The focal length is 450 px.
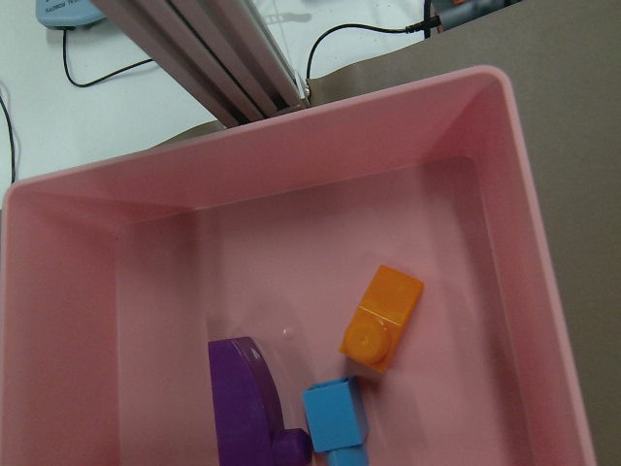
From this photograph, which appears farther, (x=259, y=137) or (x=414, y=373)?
(x=414, y=373)

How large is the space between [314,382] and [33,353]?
7.56 inches

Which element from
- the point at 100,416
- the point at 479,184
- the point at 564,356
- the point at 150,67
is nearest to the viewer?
the point at 564,356

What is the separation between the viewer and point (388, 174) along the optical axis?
33.4 cm

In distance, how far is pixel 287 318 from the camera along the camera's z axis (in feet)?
1.098

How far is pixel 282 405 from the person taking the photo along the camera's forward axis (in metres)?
0.323

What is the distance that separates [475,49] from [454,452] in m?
0.285

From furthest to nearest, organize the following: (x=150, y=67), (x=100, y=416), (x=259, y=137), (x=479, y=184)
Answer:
1. (x=150, y=67)
2. (x=100, y=416)
3. (x=479, y=184)
4. (x=259, y=137)

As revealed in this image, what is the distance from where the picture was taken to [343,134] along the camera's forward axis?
27.4cm

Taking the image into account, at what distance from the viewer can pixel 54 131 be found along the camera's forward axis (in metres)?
0.581

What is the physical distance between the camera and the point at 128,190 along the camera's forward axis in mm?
324

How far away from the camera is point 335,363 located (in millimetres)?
319

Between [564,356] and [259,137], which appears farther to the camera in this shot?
[259,137]

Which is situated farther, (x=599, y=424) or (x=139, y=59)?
(x=139, y=59)

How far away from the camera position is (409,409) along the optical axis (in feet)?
0.982

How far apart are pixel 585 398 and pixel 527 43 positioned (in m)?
0.246

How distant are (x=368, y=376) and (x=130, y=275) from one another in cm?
21.4

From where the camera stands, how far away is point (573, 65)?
1.031ft

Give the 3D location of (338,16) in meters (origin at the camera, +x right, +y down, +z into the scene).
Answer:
(0.029, -0.235, 0.491)

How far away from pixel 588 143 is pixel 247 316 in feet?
0.886

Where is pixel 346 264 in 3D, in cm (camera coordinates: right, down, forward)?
(2.6, 2.4, 33.0)

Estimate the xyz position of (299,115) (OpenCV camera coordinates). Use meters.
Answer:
(-0.007, -0.065, 0.251)

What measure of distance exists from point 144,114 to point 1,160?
22.1cm
